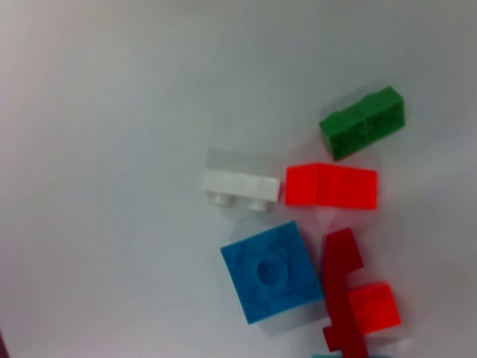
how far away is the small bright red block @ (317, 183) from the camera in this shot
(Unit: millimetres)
About 170 millimetres.
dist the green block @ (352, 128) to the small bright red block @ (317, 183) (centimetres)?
About 2.7 centimetres apart.
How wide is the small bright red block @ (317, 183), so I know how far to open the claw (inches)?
0.6 inches
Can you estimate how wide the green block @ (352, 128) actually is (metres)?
Just about 0.018 metres.
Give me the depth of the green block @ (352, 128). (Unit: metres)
The camera is 0.178 metres from the green block @ (352, 128).
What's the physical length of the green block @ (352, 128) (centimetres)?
I make the green block @ (352, 128) about 3.4 centimetres.
